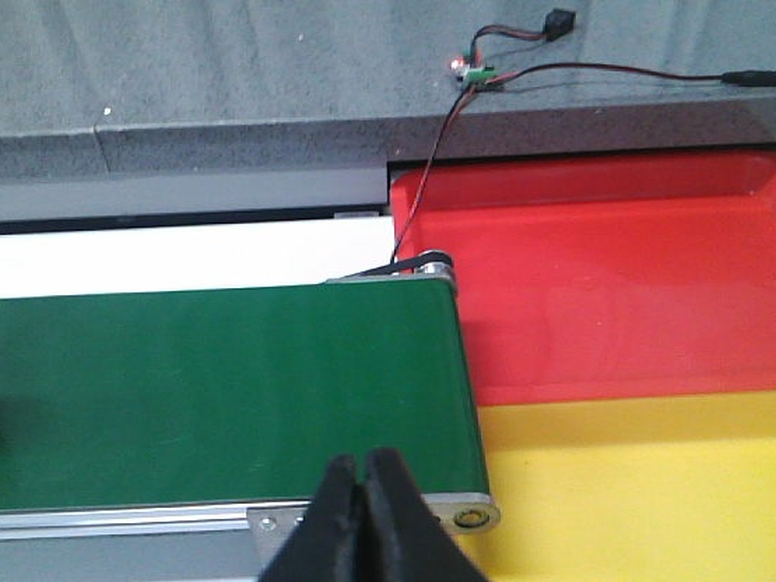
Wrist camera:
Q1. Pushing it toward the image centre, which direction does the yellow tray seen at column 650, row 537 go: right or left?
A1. left

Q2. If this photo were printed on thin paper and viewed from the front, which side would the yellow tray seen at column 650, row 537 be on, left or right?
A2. right

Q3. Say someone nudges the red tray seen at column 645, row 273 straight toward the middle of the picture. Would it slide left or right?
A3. left

